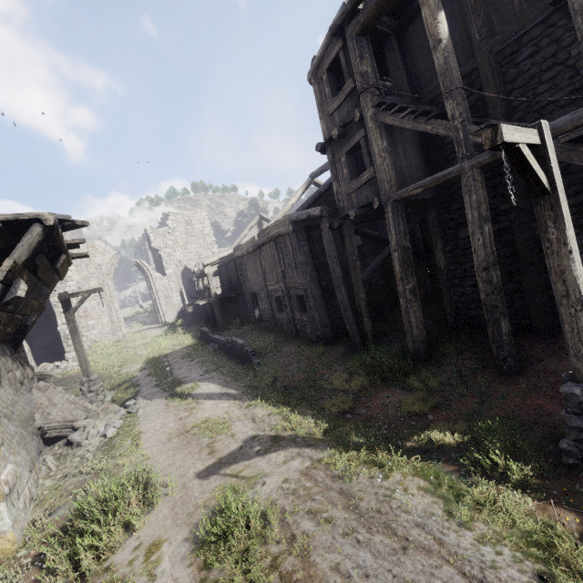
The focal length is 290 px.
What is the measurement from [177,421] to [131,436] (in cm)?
124

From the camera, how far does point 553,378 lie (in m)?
6.33

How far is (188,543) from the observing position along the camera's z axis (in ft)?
14.5

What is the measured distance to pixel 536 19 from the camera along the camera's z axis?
267 inches

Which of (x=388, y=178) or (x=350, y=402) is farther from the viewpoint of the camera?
(x=388, y=178)

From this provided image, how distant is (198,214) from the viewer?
105ft

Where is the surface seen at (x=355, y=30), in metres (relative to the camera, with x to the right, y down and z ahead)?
(1.84, -7.46, 8.34)

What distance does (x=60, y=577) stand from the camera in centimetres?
444

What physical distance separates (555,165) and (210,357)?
14022 millimetres

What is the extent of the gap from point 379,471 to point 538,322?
6507mm

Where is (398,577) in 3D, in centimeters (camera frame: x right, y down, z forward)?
(121, 323, 329)

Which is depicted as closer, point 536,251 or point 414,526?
point 414,526

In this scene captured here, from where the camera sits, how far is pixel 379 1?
755 centimetres

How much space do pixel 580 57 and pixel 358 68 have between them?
5087 millimetres

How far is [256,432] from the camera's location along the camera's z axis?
7023mm

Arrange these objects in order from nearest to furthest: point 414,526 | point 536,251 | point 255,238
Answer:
point 414,526 → point 536,251 → point 255,238

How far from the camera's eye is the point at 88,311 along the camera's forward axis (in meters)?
26.0

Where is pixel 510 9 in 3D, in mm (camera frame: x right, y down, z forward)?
(5370, -6910, 7145)

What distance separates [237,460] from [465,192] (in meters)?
7.94

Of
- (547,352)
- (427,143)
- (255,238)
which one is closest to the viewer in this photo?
(547,352)

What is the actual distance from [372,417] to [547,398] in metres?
3.46

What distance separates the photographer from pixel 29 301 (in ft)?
26.7
